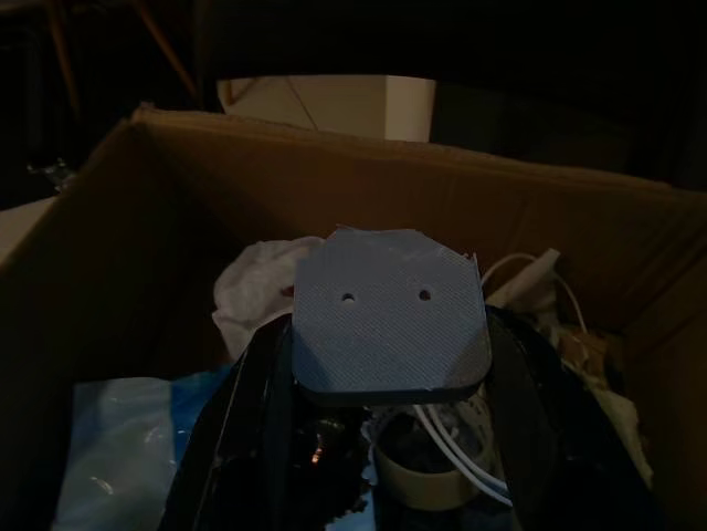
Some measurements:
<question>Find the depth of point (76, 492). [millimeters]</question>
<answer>Approximately 275 millimeters</answer>
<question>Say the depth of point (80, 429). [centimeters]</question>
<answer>Approximately 30.0 centimeters</answer>
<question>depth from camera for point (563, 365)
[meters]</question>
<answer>Approximately 0.081 meters</answer>
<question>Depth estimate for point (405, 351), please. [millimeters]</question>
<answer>Approximately 99 millimeters</answer>
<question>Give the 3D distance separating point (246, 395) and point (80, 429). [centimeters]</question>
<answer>Approximately 29.2 centimeters</answer>
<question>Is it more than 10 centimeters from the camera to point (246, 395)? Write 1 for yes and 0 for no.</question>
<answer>0</answer>
